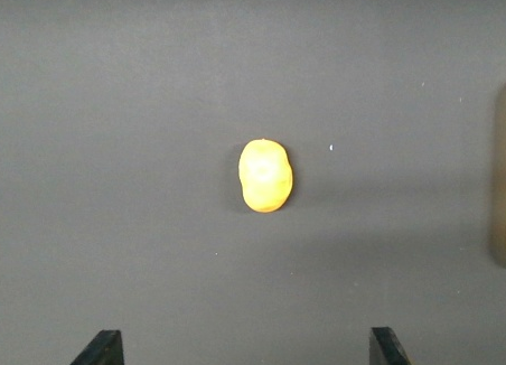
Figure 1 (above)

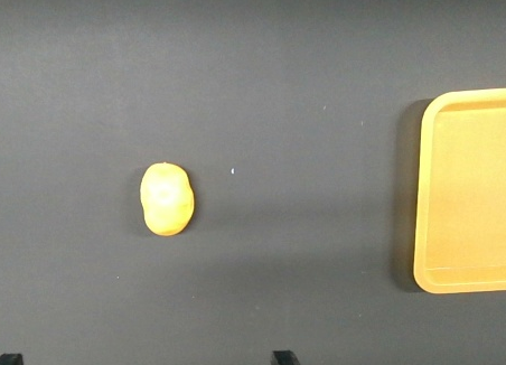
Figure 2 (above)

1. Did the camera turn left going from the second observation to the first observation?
Yes
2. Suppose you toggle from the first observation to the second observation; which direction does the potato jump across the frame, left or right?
Left
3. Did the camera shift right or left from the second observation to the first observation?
Left
